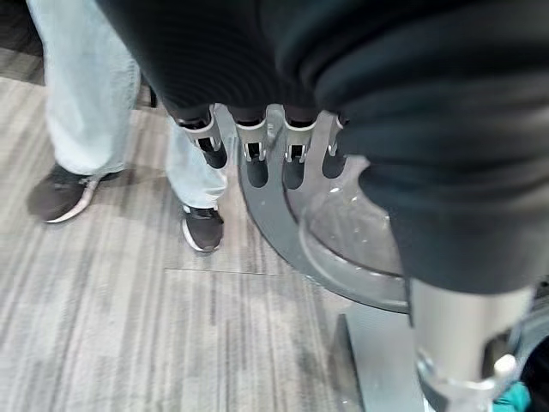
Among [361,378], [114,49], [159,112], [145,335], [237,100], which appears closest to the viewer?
[237,100]

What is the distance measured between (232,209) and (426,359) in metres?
0.674

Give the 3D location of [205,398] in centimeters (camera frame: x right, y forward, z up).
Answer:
(-13.2, 48.4, -31.6)

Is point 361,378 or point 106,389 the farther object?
point 361,378

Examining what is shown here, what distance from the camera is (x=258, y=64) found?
2.55 inches

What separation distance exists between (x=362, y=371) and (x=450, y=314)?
0.590m

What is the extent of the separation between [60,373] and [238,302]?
314mm

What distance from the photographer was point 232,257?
2.152 feet

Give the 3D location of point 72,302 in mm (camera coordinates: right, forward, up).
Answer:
(-370, 483, -143)

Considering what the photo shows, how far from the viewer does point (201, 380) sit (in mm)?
496

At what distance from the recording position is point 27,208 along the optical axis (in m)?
0.541

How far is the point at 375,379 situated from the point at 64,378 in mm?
545

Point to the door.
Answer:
(343, 227)

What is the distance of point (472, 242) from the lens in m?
0.064

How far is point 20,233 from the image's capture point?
1.673 ft

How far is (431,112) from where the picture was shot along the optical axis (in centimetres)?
5.4

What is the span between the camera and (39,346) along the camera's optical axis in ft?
1.419

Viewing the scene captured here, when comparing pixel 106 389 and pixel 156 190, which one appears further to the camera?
pixel 156 190
